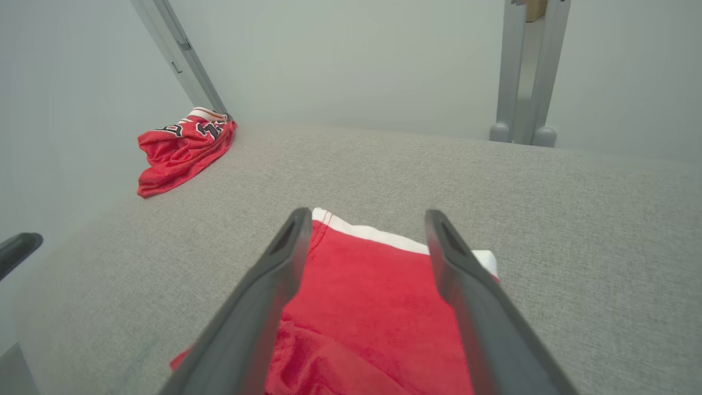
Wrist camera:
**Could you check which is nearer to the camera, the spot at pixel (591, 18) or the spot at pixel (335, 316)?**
The spot at pixel (335, 316), it seems.

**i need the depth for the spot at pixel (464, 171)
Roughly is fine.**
33 centimetres, roughly.

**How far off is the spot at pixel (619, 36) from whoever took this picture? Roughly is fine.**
Approximately 42 centimetres.

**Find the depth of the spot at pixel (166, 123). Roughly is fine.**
It's 90 centimetres away.

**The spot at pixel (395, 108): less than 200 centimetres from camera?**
Yes.

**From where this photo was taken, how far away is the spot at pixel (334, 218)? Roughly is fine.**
I'd estimate 26 centimetres.

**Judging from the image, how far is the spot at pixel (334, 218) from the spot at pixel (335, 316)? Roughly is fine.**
It comes to 9 centimetres.

